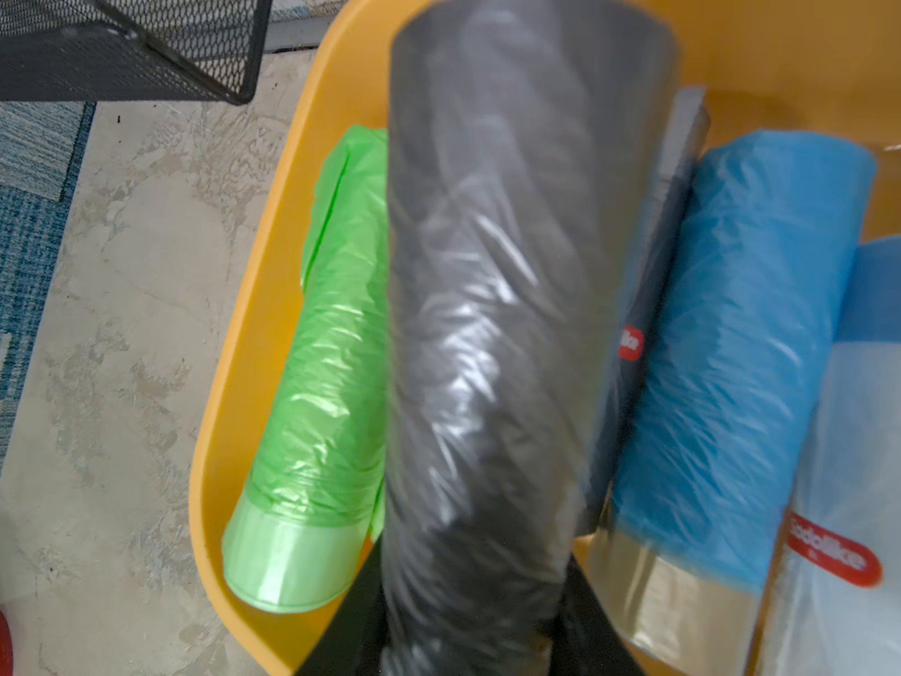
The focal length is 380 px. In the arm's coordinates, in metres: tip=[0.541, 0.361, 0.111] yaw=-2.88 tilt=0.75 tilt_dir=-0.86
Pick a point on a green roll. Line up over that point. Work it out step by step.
Green roll: pixel (308, 512)
Going straight down, the gripper lands at: (539, 491)
Gap right in the picture ≈ -0.055 m
Gap up in the picture ≈ 0.003 m
Picture right, in the arm's axes = (cos(yaw), sin(yaw)) = (cos(-2.88), sin(-2.88)) = (-0.966, -0.259)
Picture up, in the arm's axes = (-sin(yaw), cos(yaw)) = (0.259, -0.966)
Move = gap right · picture right + gap up · picture up = -0.055 · (-0.966, -0.259) + 0.003 · (0.259, -0.966) = (0.054, 0.011) m
New position = tip + move = (0.541, 0.361) + (0.054, 0.011) = (0.595, 0.372) m
Distance to move = √(0.054² + 0.011²) = 0.055 m
Lined up before moving (within 0.02 m)? 0.055 ≥ 0.02, so no
